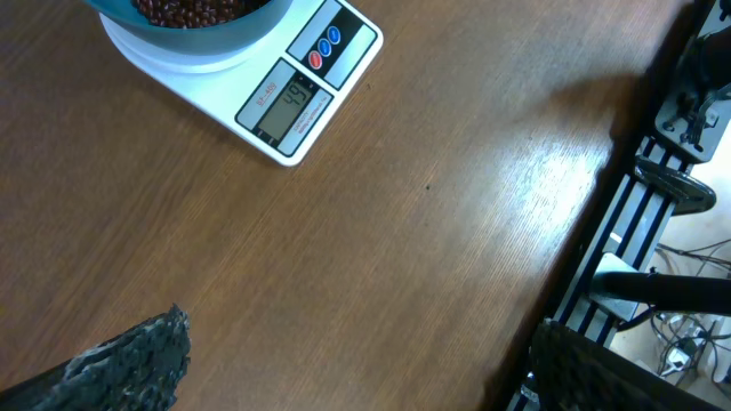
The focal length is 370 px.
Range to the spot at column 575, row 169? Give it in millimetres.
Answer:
367 mm
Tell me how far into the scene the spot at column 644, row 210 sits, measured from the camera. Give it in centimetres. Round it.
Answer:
35 cm
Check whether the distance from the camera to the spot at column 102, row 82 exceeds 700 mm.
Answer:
no
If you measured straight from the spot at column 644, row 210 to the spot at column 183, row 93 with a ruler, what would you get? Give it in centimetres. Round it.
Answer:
43 cm
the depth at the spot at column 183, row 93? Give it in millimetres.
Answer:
297 mm
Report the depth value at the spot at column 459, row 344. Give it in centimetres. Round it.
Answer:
33 cm
